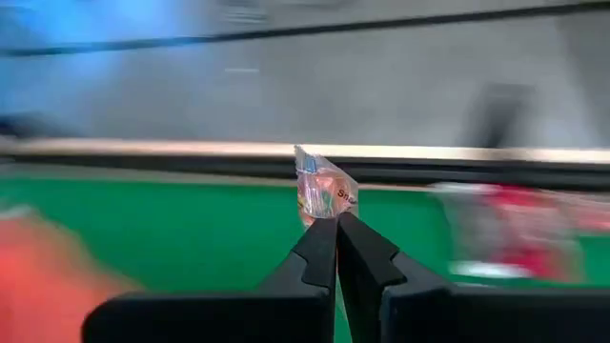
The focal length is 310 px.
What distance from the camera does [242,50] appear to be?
175.7 centimetres

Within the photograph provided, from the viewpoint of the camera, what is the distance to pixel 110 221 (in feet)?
1.108

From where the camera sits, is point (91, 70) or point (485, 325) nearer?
point (485, 325)

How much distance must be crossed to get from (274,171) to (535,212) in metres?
0.226

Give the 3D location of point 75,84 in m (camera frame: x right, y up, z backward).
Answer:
(-1.521, 0.568, -1.973)

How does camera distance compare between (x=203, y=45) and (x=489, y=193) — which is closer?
(x=489, y=193)

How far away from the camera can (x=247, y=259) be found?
0.930ft

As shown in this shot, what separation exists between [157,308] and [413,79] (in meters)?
1.517

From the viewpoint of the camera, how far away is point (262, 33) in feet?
5.909

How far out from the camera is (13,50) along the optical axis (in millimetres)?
2271

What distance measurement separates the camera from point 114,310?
0.035 metres

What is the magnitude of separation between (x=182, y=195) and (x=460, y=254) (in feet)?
0.905

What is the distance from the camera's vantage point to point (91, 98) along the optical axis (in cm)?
187.1

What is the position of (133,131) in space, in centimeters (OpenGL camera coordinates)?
(-95.7, 22.2, -165.6)

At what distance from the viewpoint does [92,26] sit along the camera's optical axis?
7.468ft

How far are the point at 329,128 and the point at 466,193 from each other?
44.95 inches

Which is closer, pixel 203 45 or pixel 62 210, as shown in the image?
pixel 62 210

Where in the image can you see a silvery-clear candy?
[325,191]
